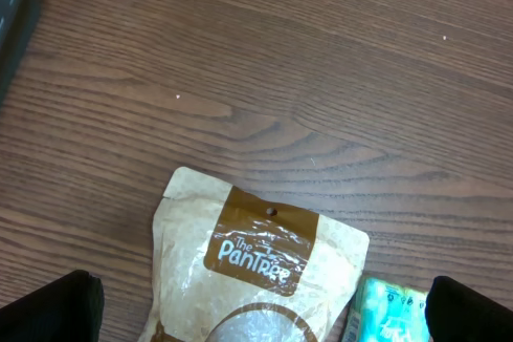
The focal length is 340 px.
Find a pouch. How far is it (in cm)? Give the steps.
Position in the image: (251, 242)
Endpoints: (154, 260), (331, 323)
Size in the image = sqrt((331 - 154)**2 + (323 - 260)**2) = 188 px
Actual size ~ 13.1 cm
Depth = focal length * actual size / size in the image = 340 * 13.1 / 188 = 23.7 cm
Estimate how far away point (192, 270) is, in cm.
21.8
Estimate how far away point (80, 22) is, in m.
0.271
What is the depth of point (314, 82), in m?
0.283
